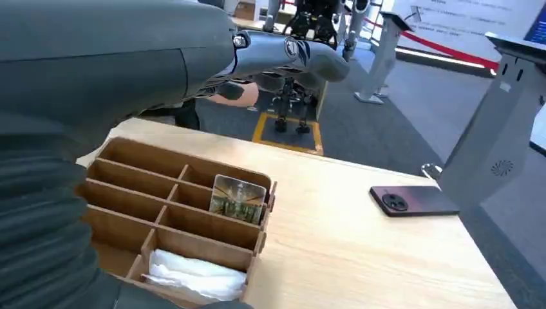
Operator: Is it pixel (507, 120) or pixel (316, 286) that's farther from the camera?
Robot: pixel (507, 120)
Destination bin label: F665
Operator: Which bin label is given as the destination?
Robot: F665
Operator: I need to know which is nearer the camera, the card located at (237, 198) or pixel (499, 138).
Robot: the card located at (237, 198)
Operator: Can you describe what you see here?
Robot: A dark robot arm reaches over a light wooden table holding a brown compartment box with a card and white crumpled material in it, and a dark phone lies to the right.
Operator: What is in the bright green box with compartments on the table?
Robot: The compartment box is brown, not green.
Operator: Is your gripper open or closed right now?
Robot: I can't tell from this view whether it's open or closed.
